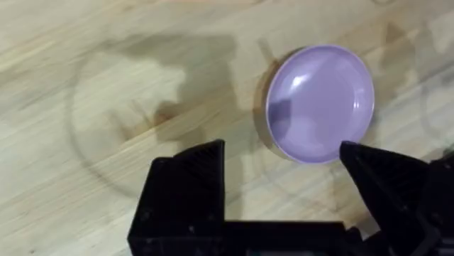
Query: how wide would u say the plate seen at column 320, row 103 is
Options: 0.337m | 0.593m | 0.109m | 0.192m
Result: 0.192m
